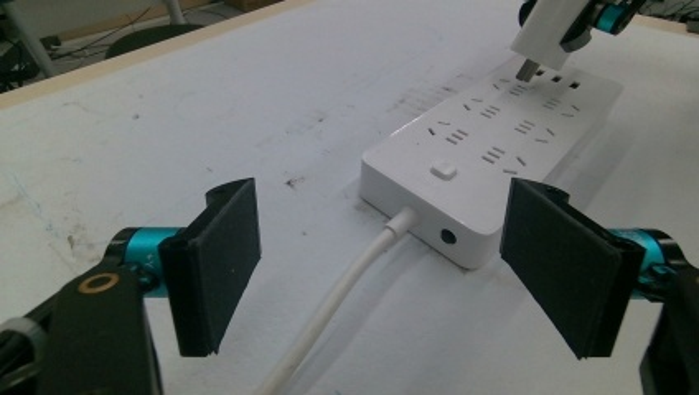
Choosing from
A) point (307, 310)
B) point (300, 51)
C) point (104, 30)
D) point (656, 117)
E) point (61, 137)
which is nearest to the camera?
point (307, 310)

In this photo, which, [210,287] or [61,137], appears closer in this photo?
[210,287]

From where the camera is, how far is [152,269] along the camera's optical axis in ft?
0.253

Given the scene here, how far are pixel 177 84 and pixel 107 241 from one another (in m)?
0.182

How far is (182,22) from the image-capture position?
169.0 centimetres

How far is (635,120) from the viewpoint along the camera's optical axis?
0.295 m

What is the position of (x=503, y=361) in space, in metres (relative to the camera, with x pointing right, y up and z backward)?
(0.067, -0.072, -0.156)

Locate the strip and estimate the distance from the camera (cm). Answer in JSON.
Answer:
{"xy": [485, 155], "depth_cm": 21.1}

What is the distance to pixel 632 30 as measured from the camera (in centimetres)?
44.0

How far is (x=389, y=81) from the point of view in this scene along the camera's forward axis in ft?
1.097

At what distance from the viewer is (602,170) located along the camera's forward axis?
24.9 centimetres

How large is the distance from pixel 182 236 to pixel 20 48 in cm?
218.0

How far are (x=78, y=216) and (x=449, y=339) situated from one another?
22.0cm

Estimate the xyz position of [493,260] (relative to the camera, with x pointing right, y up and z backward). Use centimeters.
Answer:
(7.8, -3.4, -19.3)

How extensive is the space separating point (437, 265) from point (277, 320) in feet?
0.284

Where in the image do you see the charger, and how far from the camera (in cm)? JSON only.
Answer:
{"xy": [546, 32], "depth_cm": 23.1}

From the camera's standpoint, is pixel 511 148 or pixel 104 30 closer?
pixel 511 148

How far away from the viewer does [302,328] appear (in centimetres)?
16.5

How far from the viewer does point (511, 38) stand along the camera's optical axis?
41.4cm
